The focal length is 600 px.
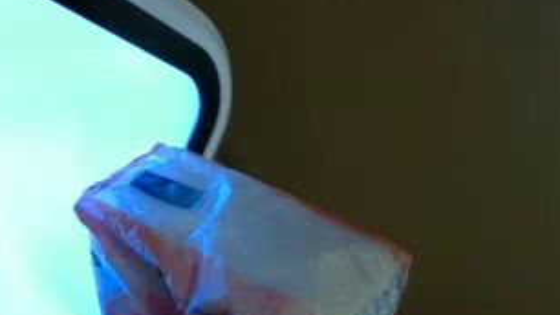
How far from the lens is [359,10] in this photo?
0.201 meters

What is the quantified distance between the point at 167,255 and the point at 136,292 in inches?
0.47

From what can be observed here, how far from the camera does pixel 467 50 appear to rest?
19.7cm

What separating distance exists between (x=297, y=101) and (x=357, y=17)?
0.178 ft

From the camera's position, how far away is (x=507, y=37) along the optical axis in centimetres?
18.7

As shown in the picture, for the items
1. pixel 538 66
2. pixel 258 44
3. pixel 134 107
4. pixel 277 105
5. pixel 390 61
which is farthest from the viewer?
pixel 277 105

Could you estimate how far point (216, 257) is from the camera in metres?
0.090

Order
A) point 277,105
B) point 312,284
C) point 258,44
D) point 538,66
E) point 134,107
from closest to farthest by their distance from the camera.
point 312,284, point 134,107, point 538,66, point 258,44, point 277,105

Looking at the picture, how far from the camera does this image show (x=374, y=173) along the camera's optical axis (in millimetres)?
267

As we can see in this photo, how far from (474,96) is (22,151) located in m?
0.156

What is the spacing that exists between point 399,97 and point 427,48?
28mm

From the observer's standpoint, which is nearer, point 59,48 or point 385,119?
point 59,48

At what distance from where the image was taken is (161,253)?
94 mm

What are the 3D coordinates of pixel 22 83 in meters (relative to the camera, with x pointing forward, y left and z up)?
(0.103, 0.044, 0.012)

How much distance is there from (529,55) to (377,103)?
6.1cm

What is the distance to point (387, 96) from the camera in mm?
228

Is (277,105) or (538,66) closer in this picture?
(538,66)

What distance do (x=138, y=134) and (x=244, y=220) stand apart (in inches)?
1.66

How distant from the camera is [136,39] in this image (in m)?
0.119

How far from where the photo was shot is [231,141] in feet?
0.950

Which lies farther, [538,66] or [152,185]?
[538,66]

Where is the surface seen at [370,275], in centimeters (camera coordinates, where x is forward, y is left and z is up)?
(9.2, -1.4, -1.9)

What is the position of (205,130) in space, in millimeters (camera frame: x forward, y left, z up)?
(146, 18, 6)
